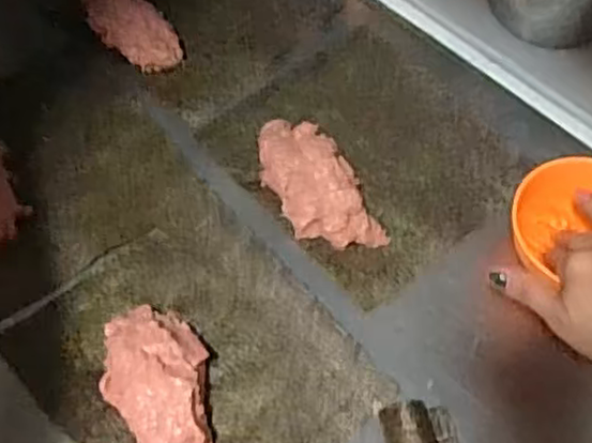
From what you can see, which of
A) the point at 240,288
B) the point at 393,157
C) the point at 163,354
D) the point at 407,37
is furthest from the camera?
the point at 407,37

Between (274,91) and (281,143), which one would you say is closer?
(281,143)

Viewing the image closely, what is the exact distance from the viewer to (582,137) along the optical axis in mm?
618

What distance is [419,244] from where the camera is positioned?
55.2 centimetres

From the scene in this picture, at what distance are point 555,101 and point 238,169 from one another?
0.902 feet

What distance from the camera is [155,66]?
2.029 feet

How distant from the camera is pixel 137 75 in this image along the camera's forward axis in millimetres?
622

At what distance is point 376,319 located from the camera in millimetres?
518

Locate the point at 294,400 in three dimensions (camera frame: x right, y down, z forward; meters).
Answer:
(-0.001, 0.119, 0.488)

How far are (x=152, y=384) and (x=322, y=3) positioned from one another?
1.277ft

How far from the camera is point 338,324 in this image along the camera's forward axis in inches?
20.18

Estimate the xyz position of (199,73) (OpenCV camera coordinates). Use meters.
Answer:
(-0.081, -0.123, 0.623)

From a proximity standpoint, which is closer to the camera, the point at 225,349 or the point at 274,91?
the point at 225,349

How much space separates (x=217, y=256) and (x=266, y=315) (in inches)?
2.34

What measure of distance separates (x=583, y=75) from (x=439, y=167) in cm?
17.9

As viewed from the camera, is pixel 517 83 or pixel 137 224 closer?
pixel 137 224

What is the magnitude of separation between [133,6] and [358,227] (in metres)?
0.270

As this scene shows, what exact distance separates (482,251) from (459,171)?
0.242 ft

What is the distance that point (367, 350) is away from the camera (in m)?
0.505

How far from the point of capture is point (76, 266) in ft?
1.729

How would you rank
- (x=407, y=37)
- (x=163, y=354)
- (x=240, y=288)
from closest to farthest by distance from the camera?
(x=163, y=354) < (x=240, y=288) < (x=407, y=37)

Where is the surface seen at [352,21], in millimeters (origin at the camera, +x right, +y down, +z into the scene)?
(49, -175, 672)

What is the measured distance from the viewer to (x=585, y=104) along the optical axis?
64.2cm
